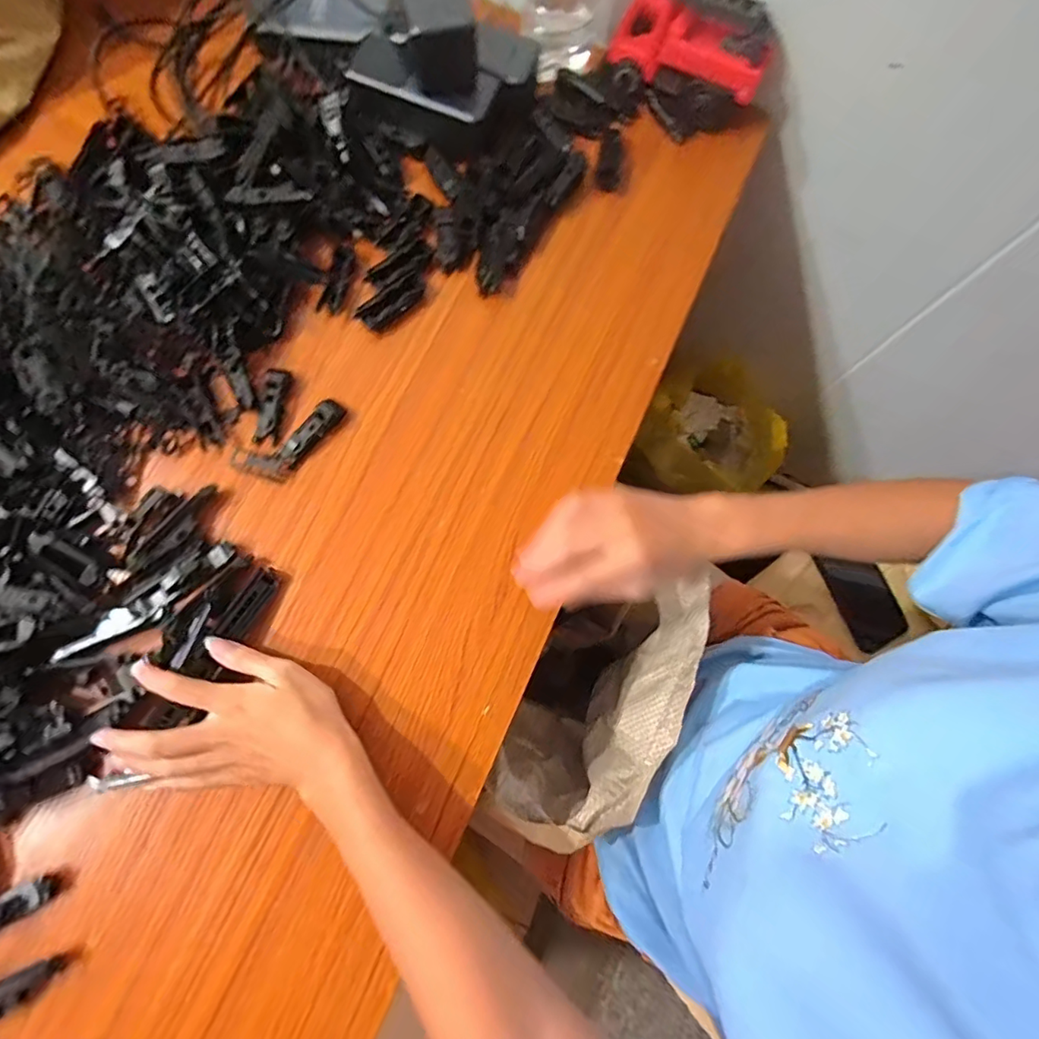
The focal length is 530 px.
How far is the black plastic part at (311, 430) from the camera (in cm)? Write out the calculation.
Edges: (340, 403), (284, 465)
Actual size ~ 6.8 cm
Size in the image = sqrt((340 - 284)**2 + (465 - 403)**2) = 84 px
Depth = focal length * actual size / size in the image = 530 * 6.8 / 84 = 42.9 cm
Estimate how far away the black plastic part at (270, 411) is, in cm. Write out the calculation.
Edges: (281, 369), (259, 444)
Actual size ~ 6.3 cm
Size in the image = sqrt((281 - 259)**2 + (444 - 369)**2) = 78 px
Depth = focal length * actual size / size in the image = 530 * 6.3 / 78 = 42.8 cm
